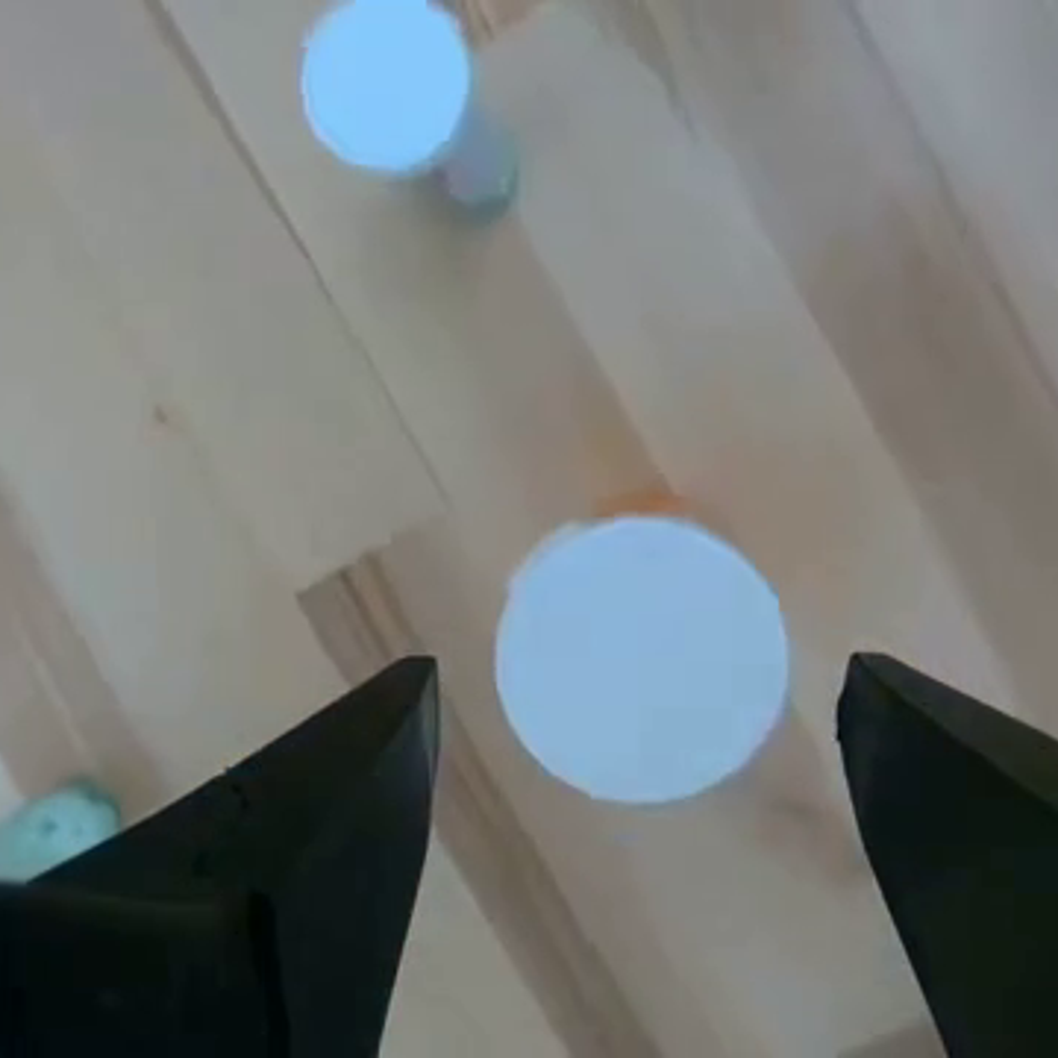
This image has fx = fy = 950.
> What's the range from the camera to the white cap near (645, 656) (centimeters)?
Depth: 14.3 cm.
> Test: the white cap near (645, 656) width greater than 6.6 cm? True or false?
False
